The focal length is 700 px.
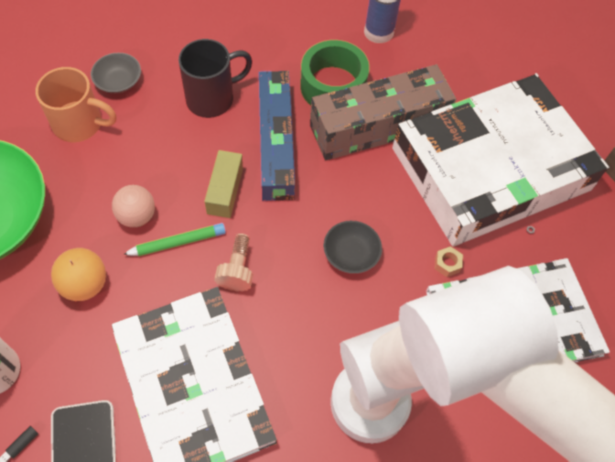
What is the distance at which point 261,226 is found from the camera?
95.9 cm

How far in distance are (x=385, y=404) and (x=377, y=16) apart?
60.4 cm

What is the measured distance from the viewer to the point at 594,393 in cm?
46.6

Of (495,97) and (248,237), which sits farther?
(495,97)

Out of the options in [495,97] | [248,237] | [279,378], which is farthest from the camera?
[495,97]

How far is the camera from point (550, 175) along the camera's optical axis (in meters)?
0.944

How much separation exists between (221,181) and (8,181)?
304mm

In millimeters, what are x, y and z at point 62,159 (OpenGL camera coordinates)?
(-355, 104, -996)

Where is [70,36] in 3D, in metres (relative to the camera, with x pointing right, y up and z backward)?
(-0.381, 0.312, -1.103)

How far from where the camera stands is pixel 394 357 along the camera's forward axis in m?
0.575

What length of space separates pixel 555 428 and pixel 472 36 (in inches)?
31.73

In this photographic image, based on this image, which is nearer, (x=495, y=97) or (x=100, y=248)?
(x=100, y=248)

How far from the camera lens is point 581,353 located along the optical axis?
87.8 centimetres

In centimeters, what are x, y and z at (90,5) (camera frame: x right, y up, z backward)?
(-35.8, 37.0, -113.4)

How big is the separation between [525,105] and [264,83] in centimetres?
36.9

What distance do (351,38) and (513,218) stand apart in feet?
1.280

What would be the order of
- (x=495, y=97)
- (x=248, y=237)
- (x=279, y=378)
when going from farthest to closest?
(x=495, y=97)
(x=248, y=237)
(x=279, y=378)

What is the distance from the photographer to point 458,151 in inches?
37.61

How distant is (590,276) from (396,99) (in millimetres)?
350

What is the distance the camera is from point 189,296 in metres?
0.883

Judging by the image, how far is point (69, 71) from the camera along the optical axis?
97.7 centimetres

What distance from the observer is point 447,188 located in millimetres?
928

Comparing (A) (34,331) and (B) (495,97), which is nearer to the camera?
(A) (34,331)
